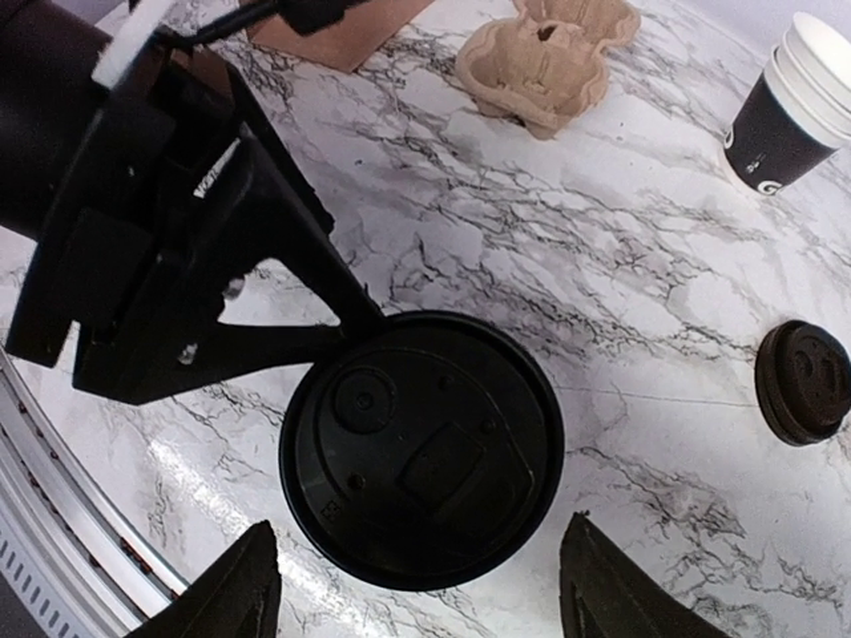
Work out how far left or right the black lid at (802, 364) is from the claw.
right: 26 centimetres

In gripper-forward terms, how far away is the black lid at (802, 364) from the tips?
13 centimetres

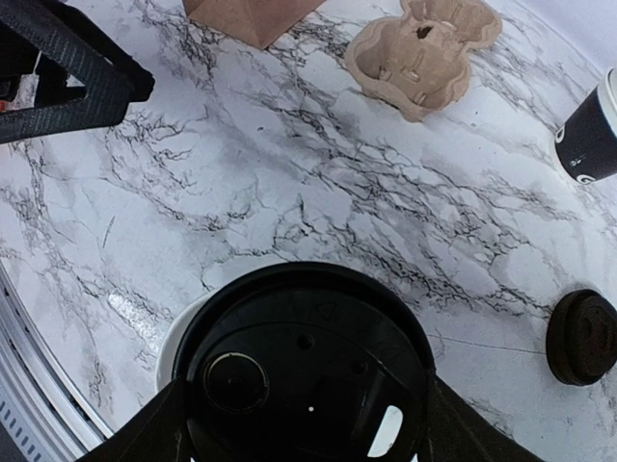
Work out how far left or right the black lid at (581, 336) is from the claw.
right: 24 centimetres

In gripper-forward terms, how far away is the black lid at (581, 336) from the tips?
8 centimetres

